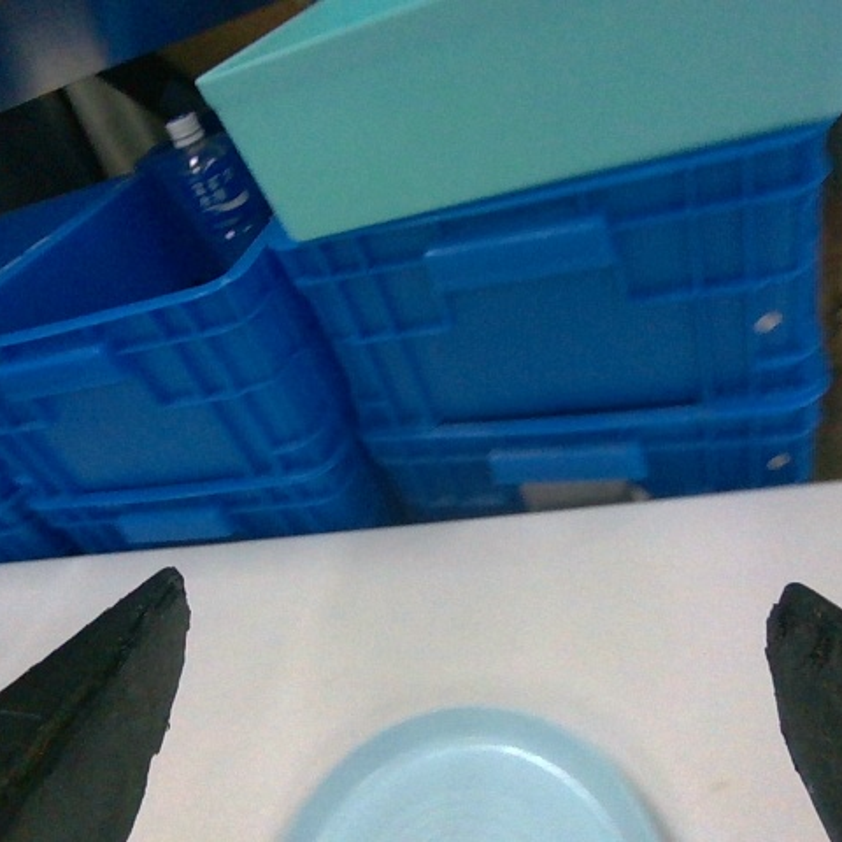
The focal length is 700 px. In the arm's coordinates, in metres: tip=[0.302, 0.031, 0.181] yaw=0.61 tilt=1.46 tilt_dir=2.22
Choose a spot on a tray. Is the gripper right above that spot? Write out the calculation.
Tray: pixel (472, 792)
Going straight down, the gripper lands: below the image
Gap right in the image ≈ -0.071 m
Gap up in the image ≈ 0.102 m
Image right, in the arm's axes = (cos(yaw), sin(yaw)) = (cos(0.61), sin(0.61)) = (0.820, 0.573)
Image up, in the arm's axes = (-sin(yaw), cos(yaw)) = (-0.573, 0.820)
Move = gap right · image right + gap up · image up = -0.071 · (0.820, 0.573) + 0.102 · (-0.573, 0.820) = (-0.117, 0.043) m
Target = tip + move = (0.302, 0.031) + (-0.117, 0.043) = (0.185, 0.074) m
Distance to move = √((-0.117)² + 0.043²) = 0.125 m
Lined up (within 0.02 m)? 0.125 ≥ 0.02, so no
